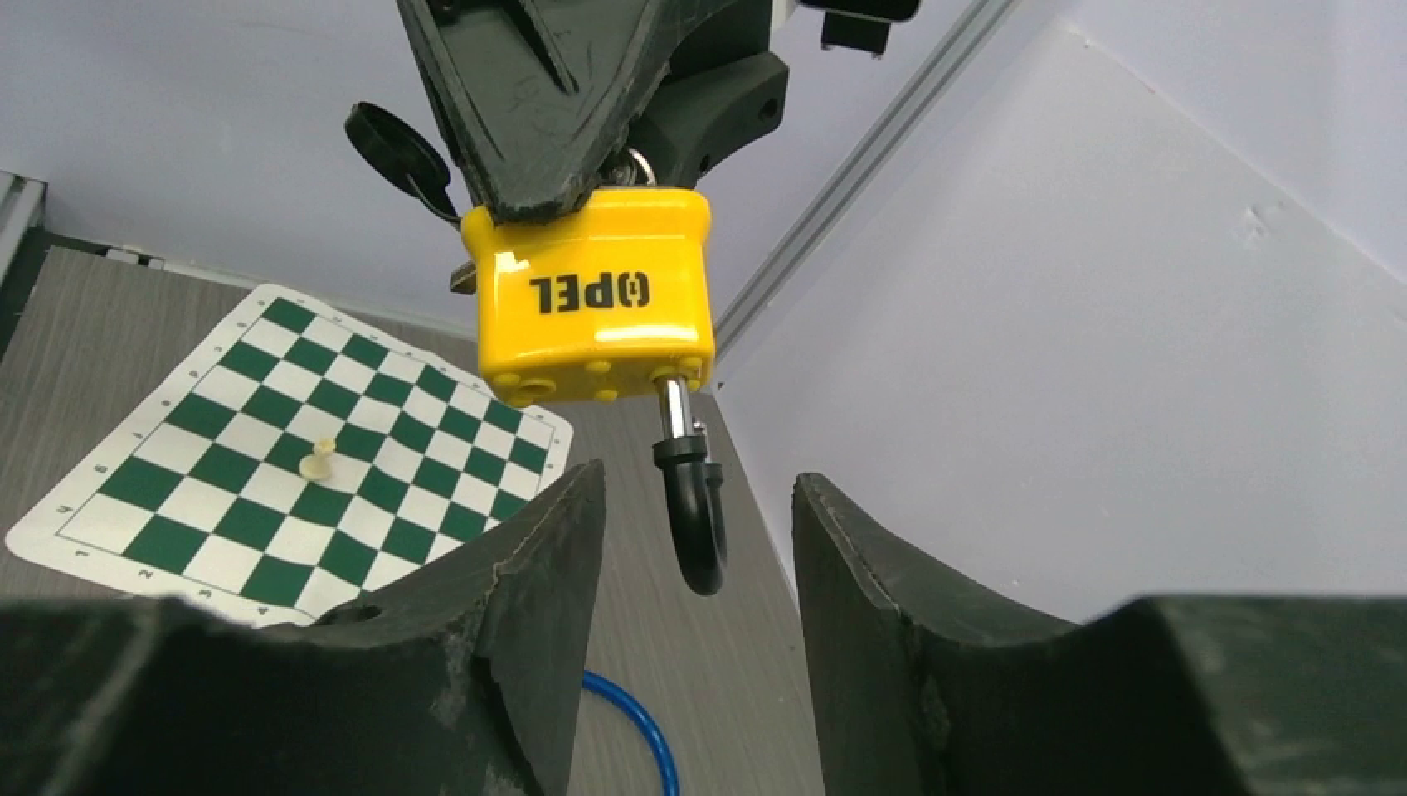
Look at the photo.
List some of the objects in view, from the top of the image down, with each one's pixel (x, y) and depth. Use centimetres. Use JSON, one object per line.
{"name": "green white checkerboard", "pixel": [306, 458], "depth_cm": 58.6}
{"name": "small beige chess piece", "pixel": [316, 466], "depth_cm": 58.7}
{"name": "blue cable", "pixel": [599, 685], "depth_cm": 60.1}

